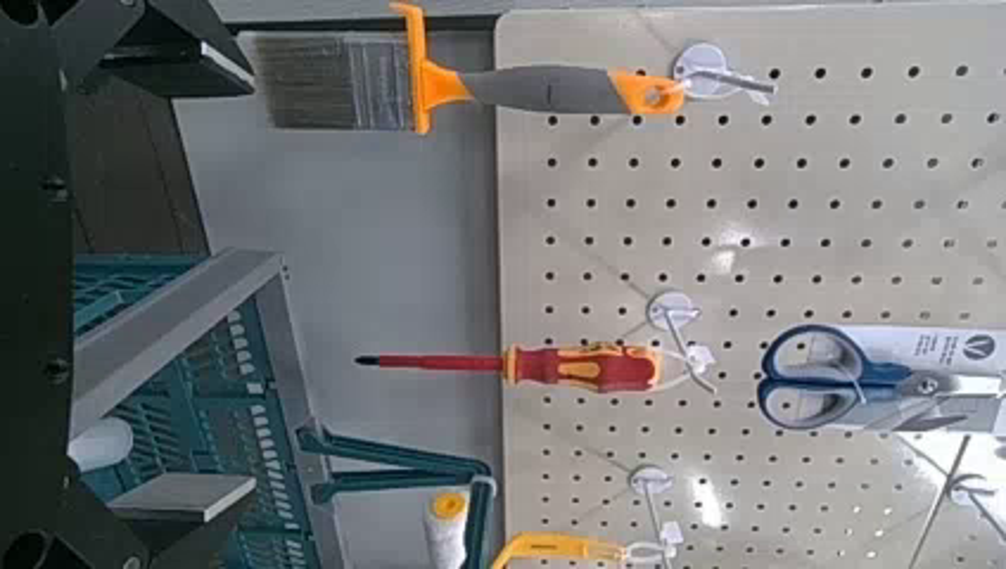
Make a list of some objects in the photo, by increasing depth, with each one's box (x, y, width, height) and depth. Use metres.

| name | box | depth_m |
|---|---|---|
| paint brush | [242, 2, 444, 133] | 0.274 |
| teal plastic crate | [74, 256, 246, 313] | 0.320 |
| blue-handled scissors | [757, 325, 244, 104] | 0.321 |
| red screwdriver | [356, 344, 306, 50] | 0.327 |
| white pegboard hook | [674, 43, 102, 61] | 0.332 |
| beige pegboard | [496, 2, 510, 567] | 0.359 |
| paint roller | [425, 491, 45, 78] | 0.393 |
| white pegboard hook | [645, 289, 72, 105] | 0.404 |
| white pegboard hook | [947, 474, 59, 69] | 0.456 |

